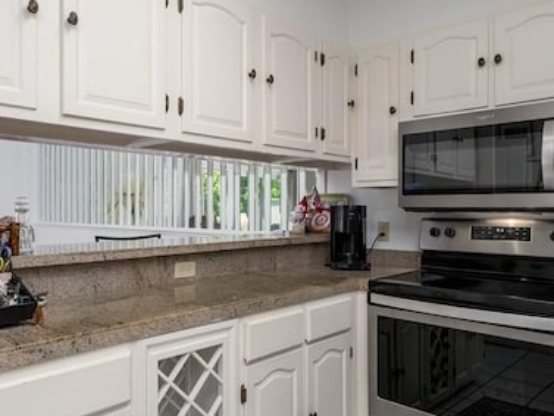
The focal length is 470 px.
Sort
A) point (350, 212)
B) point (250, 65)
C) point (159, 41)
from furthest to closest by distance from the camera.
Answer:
point (350, 212) > point (250, 65) > point (159, 41)

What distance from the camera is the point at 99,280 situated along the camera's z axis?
1.69m

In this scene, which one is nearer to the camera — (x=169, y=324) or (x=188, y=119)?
(x=169, y=324)

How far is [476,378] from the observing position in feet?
6.06

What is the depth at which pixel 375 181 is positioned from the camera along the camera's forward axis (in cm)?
252

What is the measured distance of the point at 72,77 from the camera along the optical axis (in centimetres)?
140

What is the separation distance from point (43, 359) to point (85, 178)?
273cm

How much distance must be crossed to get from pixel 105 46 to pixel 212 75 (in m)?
0.48

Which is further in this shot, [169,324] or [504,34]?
[504,34]

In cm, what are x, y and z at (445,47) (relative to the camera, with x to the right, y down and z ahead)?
(78, -75, 230)

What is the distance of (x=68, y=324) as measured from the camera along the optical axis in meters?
1.21

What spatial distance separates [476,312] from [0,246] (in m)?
1.65

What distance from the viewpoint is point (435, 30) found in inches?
91.5

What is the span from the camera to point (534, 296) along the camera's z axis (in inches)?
70.4

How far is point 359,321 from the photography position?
6.89 feet

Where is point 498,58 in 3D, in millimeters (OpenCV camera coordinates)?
(953, -652, 2166)

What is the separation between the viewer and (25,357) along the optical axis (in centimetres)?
100

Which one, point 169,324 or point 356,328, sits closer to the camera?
point 169,324

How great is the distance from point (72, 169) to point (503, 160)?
118 inches

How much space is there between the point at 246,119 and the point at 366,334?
3.51 feet

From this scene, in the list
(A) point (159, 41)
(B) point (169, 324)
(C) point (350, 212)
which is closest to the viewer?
(B) point (169, 324)

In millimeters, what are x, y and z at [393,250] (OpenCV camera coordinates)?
(633, 238, 2698)

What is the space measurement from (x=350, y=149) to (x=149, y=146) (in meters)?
1.15
